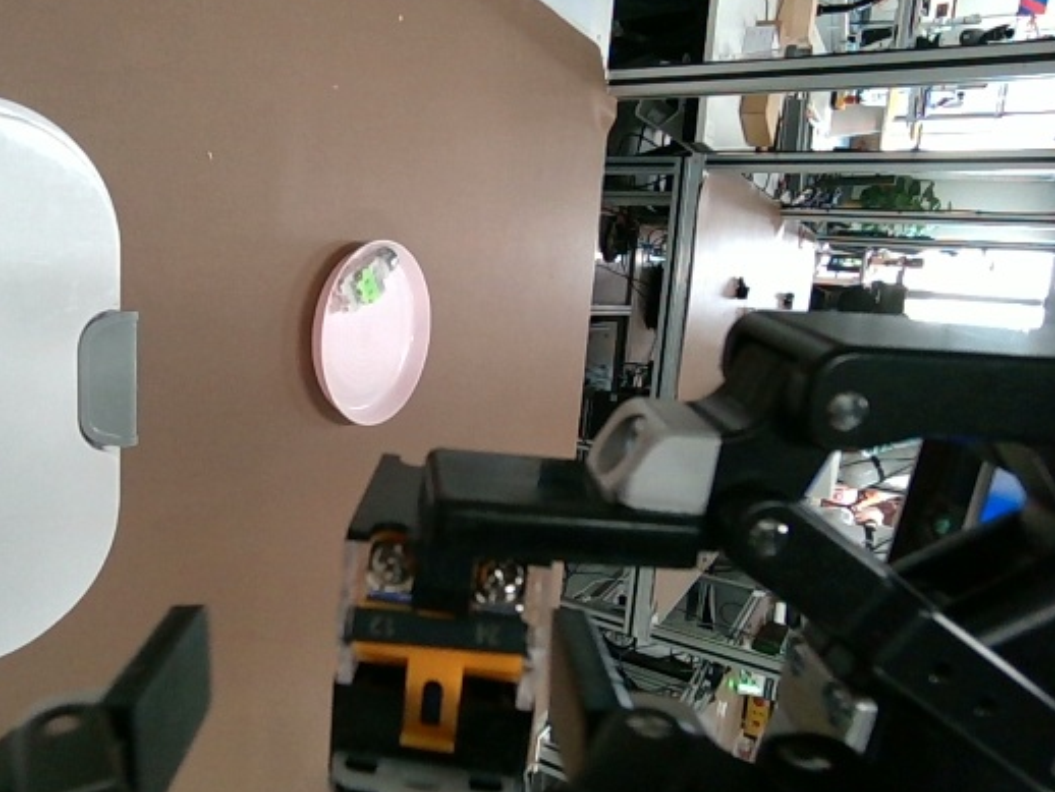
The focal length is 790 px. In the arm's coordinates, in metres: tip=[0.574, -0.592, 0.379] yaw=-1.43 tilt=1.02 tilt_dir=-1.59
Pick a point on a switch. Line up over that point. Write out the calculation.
Switch: at (432, 654)
Spot straight below the gripper: (378, 667)
Gap right in the picture ≈ 0.007 m
Gap up in the picture ≈ 0.002 m
Picture right, in the arm's axes = (cos(yaw), sin(yaw)) = (cos(-1.43), sin(-1.43)) = (0.140, -0.990)
Picture up, in the arm's axes = (-sin(yaw), cos(yaw)) = (0.990, 0.140)
Move = gap right × picture right + gap up × picture up = 0.007 × (0.140, -0.990) + 0.002 × (0.990, 0.140) = (0.003, -0.007) m
Target = tip + move = (0.574, -0.592) + (0.003, -0.007) = (0.577, -0.599) m
Length of the move = √(0.003² + (-0.007)²) = 0.008 m
Lined up to begin with (within 0.02 m)? 0.008 < 0.02, so yes
